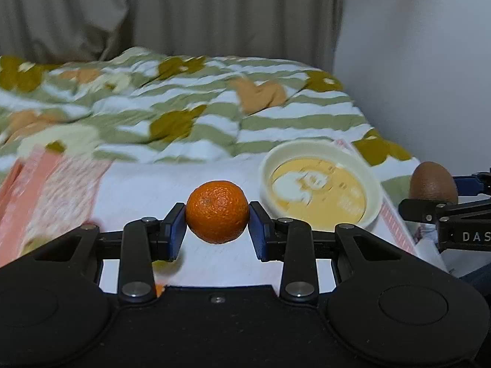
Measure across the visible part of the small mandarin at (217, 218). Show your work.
True span ≈ 3.4 cm
Opposite edges: (217, 180), (217, 244)
Span in pixels = 244 − 180 = 64 px
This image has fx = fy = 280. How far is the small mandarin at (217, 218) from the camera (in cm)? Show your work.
Depth = focal length × true span ÷ span in pixels = 280 × 3.4 ÷ 64 = 14.9 cm
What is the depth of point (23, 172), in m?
0.422
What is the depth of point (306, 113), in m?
0.944
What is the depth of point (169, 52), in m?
1.463
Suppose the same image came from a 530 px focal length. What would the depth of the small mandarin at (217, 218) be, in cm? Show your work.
Depth = focal length × true span ÷ span in pixels = 530 × 3.4 ÷ 64 = 28.2 cm
